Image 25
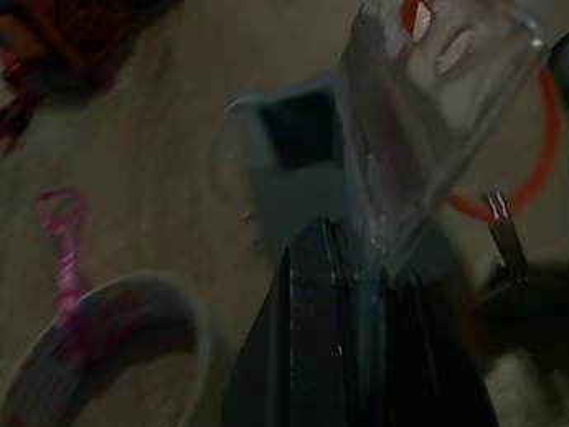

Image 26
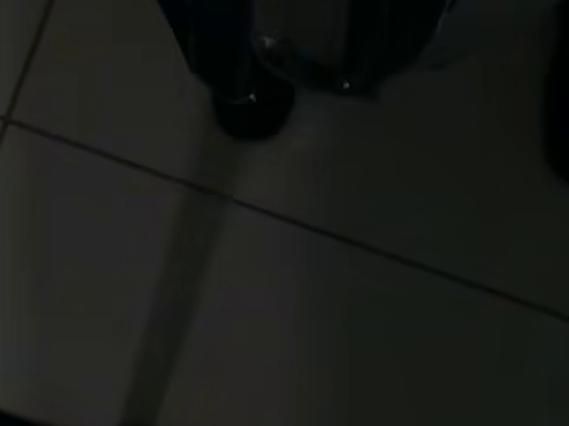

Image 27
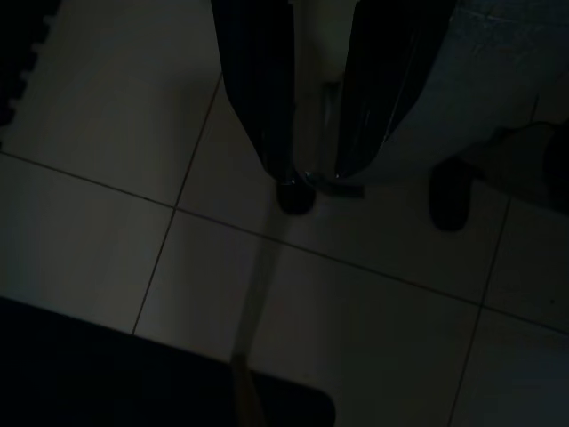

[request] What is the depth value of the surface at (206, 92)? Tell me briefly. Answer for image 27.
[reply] Maybe 650 millimetres.
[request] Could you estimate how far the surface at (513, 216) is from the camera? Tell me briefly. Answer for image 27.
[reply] Maybe 661 millimetres.
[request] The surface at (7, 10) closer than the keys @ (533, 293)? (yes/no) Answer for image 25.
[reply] no
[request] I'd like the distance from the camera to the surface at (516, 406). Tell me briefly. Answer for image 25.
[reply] About 168 millimetres from the camera.
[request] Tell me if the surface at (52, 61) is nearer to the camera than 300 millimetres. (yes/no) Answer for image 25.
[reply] no
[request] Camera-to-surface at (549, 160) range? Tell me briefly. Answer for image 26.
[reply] Estimated at 674 millimetres.
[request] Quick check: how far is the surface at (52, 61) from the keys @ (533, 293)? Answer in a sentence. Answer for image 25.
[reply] I get 362 millimetres.
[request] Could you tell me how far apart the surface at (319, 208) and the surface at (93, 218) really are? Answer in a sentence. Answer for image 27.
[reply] That's roughly 409 millimetres.
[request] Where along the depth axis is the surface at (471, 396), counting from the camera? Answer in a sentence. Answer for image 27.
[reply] The camera is 650 millimetres from the surface at (471, 396).
